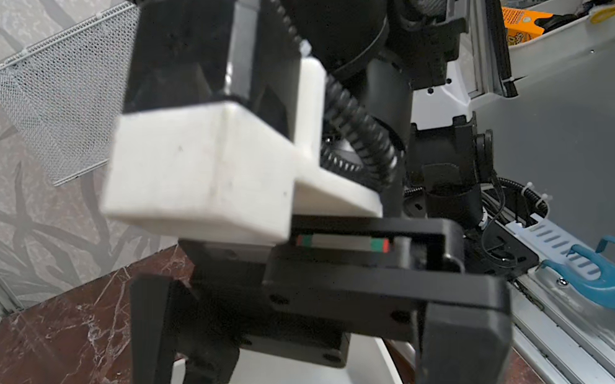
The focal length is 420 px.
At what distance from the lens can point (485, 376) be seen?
0.361 feet

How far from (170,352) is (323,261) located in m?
0.061

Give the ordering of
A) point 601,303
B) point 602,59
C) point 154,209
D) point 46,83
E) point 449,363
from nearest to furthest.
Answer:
point 154,209 < point 449,363 < point 601,303 < point 46,83 < point 602,59

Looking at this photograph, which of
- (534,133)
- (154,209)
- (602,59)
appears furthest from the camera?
(602,59)

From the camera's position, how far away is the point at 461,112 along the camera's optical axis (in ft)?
1.489

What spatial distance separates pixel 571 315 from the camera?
434 mm

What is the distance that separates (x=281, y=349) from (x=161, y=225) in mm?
118

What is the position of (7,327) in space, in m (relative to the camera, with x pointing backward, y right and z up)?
(-0.675, -0.543, -0.231)

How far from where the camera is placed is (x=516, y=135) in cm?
70.6

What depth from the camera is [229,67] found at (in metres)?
0.071

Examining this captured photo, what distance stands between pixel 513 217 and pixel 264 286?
0.513 meters

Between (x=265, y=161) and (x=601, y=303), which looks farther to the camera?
(x=601, y=303)

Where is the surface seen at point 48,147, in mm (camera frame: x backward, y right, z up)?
(-589, -401, 65)

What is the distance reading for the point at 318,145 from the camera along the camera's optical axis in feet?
0.327

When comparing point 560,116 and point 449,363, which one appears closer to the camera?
point 449,363

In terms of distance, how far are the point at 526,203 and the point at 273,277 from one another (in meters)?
0.513

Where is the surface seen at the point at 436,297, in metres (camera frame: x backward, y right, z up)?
(-0.120, 0.033, -0.027)

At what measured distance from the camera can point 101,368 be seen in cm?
53.4

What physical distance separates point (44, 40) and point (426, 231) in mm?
670

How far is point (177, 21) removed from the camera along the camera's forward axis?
0.077m

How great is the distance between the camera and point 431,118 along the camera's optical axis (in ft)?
1.504

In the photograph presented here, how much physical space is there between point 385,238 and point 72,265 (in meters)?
0.825
